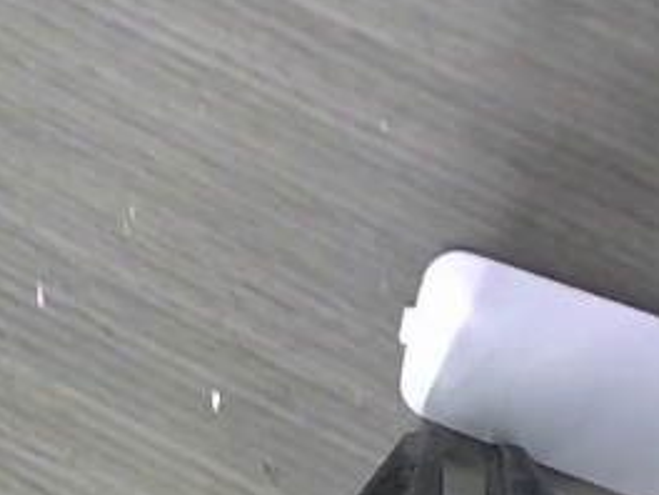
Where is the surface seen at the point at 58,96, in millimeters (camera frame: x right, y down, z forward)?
(-41, -23, 161)

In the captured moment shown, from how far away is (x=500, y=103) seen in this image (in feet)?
0.445

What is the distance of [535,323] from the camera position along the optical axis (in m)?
0.136

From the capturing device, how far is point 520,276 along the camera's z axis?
136mm

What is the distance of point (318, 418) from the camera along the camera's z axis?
0.512ft

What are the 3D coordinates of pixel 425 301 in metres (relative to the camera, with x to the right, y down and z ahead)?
(0.014, 0.008, 0.141)

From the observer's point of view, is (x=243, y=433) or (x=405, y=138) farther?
(x=243, y=433)

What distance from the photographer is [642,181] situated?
0.427 feet

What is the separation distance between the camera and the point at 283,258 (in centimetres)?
15.3

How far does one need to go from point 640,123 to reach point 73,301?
96 mm

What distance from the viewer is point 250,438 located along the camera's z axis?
0.161 meters

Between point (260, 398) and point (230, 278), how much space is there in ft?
0.065

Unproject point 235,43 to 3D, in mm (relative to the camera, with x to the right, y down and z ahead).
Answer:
(-13, -29, 148)

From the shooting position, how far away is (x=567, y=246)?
136 millimetres

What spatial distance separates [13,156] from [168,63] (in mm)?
32

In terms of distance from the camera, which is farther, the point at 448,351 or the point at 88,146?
the point at 88,146

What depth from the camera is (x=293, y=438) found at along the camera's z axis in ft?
0.520

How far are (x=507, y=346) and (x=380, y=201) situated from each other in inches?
1.11
